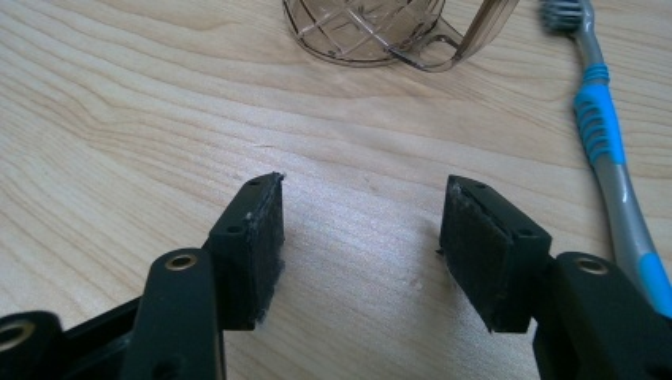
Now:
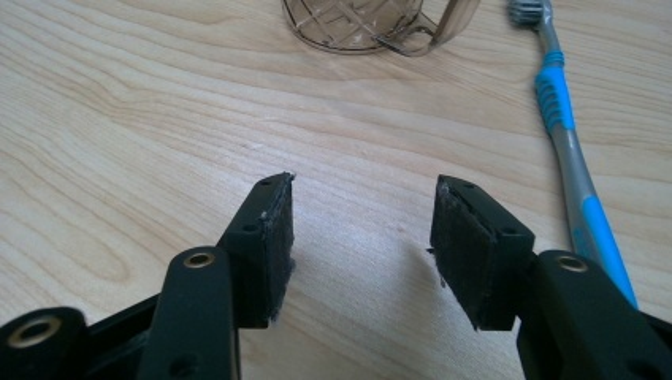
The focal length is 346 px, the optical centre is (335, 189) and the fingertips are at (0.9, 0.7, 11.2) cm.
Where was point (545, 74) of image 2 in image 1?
[588, 94]
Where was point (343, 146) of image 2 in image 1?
[349, 177]
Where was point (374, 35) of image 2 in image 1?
[388, 46]
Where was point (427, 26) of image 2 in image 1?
[447, 33]
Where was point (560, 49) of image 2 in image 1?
[603, 63]
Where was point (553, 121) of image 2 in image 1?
[598, 151]
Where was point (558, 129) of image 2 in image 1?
[604, 161]
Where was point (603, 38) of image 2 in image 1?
[651, 47]
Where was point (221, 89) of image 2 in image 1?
[212, 108]
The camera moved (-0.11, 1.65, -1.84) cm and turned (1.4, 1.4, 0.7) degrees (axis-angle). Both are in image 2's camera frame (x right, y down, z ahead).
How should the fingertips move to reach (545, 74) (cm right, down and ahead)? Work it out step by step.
Match in image 1: (588, 94)
Lens distortion: small
With the camera's turn undone = (588, 94) rotated by (-1.4, -1.4, -0.7) degrees = (573, 102)
Shift in x = 573 - 545 = 28 px
Pixels from centre = 573 - 335 = 238 px
Depth = (focal length · move right - pixels from centre · move ahead) / shift = (346 · (-0.11) - 238 · (-1.84)) / 28 = (-38.06 - (-437.92)) / 28 = 399.86 / 28 = 14.3 cm
Right of the camera = (x - centre x) · depth / focal length = (545 - 335) · 14.3 / 346 = 8.7 cm
Down from the camera = (y - centre y) · depth / focal length = (74 - 189) · 14.3 / 346 = -4.8 cm
Offset = (right, down, depth) - fingertips = (8.7, -4.8, 14.3) - (0.9, 0.7, 11.2) = (7.8, -5.5, 3.1) cm
Between the fingers? no
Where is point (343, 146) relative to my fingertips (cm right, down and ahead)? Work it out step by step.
Match in image 1: (349, 177)
Lens distortion: small
With the camera's turn undone = (349, 177) rotated by (-1.4, -1.4, -0.7) degrees = (340, 185)
Shift in y = 185 - 146 = 39 px
Pixels from centre = 185 - 189 = -4 px
Depth = (focal length · move down - pixels from centre · move ahead) / shift = (346 · 1.65 - (-4) · (-1.84)) / 39 = (570.9 - 7.36) / 39 = 563.54 / 39 = 14.4 cm
Right of the camera = (x - centre x) · depth / focal length = (343 - 335) · 14.4 / 346 = 0.3 cm
Down from the camera = (y - centre y) · depth / focal length = (146 - 189) · 14.4 / 346 = -1.8 cm
Offset = (right, down, depth) - fingertips = (0.3, -1.8, 14.4) - (0.9, 0.7, 11.2) = (-0.6, -2.5, 3.2) cm
Between the fingers? no
